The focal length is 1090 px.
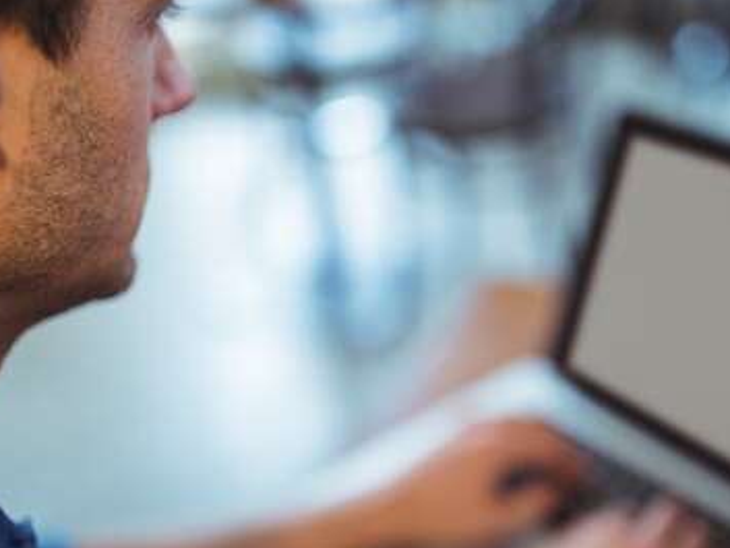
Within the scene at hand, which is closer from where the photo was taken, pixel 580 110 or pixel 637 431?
pixel 637 431

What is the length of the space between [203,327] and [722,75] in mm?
2066

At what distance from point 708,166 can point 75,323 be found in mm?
2192

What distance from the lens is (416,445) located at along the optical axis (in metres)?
1.02

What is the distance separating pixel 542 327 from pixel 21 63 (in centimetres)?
81

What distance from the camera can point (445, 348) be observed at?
1.20 meters

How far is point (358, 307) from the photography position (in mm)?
2753

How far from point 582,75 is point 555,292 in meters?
2.93

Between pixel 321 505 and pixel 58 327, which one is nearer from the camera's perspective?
pixel 321 505

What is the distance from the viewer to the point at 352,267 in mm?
2924

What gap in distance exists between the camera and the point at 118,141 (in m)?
0.54

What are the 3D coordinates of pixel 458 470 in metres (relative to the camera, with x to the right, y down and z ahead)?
(0.08, 0.17, 0.91)

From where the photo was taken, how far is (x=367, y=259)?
9.74 feet

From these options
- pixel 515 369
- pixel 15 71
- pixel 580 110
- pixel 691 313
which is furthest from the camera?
pixel 580 110

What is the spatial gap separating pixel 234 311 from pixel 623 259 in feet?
6.40

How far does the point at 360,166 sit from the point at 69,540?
8.75 feet

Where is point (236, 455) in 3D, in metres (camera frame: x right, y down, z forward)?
(-0.27, 0.38, 2.26)

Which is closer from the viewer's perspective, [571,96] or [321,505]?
[321,505]

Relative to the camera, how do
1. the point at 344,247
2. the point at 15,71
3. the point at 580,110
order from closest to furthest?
the point at 15,71
the point at 344,247
the point at 580,110

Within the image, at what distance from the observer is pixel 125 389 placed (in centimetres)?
252

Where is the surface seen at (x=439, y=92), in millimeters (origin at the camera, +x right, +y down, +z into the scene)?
(171, -415, 2499)

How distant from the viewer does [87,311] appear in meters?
2.86

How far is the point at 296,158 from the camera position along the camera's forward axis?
3.53 m
